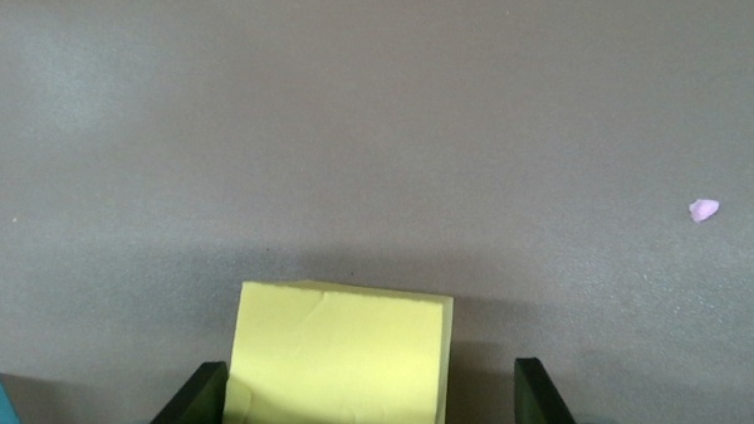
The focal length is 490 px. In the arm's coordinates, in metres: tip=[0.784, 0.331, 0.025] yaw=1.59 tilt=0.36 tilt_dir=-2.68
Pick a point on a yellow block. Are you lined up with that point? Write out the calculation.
Yellow block: at (336, 389)
Going straight down, the gripper lands at: (372, 366)
Offset right in the image ≈ -0.004 m
Offset up in the image ≈ -0.002 m
Image right, in the arm's axes = (cos(yaw), sin(yaw)) = (cos(1.59), sin(1.59)) = (-0.019, 1.000)
Image up, in the arm's axes = (-sin(yaw), cos(yaw)) = (-1.000, -0.019)
Move = offset right × image right + offset up × image up = -0.004 × (-0.019, 1.000) + (-0.002) × (-1.000, -0.019) = (0.002, -0.004) m
Target = tip + move = (0.784, 0.331) + (0.002, -0.004) = (0.786, 0.327) m
Distance to move = √(0.002² + (-0.004)²) = 0.004 m
Lined up (within 0.02 m)? 0.004 < 0.02, so yes
